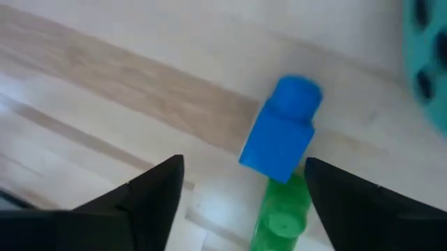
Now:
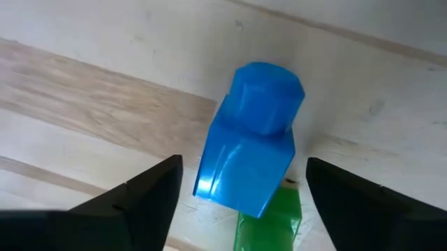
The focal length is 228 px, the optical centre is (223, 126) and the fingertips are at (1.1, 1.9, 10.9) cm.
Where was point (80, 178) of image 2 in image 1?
[134, 153]
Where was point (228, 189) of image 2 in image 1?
[262, 159]
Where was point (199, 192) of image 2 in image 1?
[242, 160]
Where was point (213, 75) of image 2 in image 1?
[260, 83]
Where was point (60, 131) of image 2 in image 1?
[136, 115]
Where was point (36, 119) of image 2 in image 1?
[121, 105]
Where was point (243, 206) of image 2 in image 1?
[272, 173]
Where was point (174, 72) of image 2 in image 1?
[232, 78]
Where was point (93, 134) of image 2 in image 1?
[161, 119]
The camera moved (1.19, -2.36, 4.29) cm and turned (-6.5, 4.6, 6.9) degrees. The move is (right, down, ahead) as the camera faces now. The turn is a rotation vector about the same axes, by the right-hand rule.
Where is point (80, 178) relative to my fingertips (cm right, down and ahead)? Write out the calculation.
In image 1: (134, 153)
Lens distortion: small
Without the rotation = (134, 153) rotated by (6.5, -4.6, -6.9) degrees = (116, 139)
Disparity in y = 139 - 178 = -39 px
Pixels from centre = 139 - 126 = 13 px
Depth = (focal length · move down - pixels from centre · move ahead) / disparity = (228 · (-2.36) - 13 · 4.29) / (-39) = (-538.08 - 55.77) / (-39) = -593.85 / (-39) = 15.2 cm
Right of the camera = (x - centre x) · depth / focal length = (80 - 223) · 15.2 / 228 = -9.5 cm
Down from the camera = (y - centre y) · depth / focal length = (178 - 126) · 15.2 / 228 = 3.5 cm
From the fingertips = (right, down, depth) - fingertips = (-9.5, 3.5, 15.2) - (1.1, 1.9, 10.9) = (-10.6, 1.6, 4.3) cm
Between the fingers? no
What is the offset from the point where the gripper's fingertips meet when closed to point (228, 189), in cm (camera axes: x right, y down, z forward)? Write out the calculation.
In image 1: (262, 159)
Lens distortion: small
Without the rotation = (262, 159) rotated by (6.5, -4.6, -6.9) degrees = (245, 129)
Disparity in y = 129 - 189 = -60 px
Pixels from centre = 129 - 126 = 3 px
Depth = (focal length · move down - pixels from centre · move ahead) / disparity = (228 · (-2.36) - 3 · 4.29) / (-60) = (-538.08 - 12.87) / (-60) = -550.95 / (-60) = 9.2 cm
Right of the camera = (x - centre x) · depth / focal length = (228 - 223) · 9.2 / 228 = 0.2 cm
Down from the camera = (y - centre y) · depth / focal length = (189 - 126) · 9.2 / 228 = 2.5 cm
From the fingertips = (right, down, depth) - fingertips = (0.2, 2.5, 9.2) - (1.1, 1.9, 10.9) = (-0.9, 0.6, -1.7) cm
Between the fingers? yes
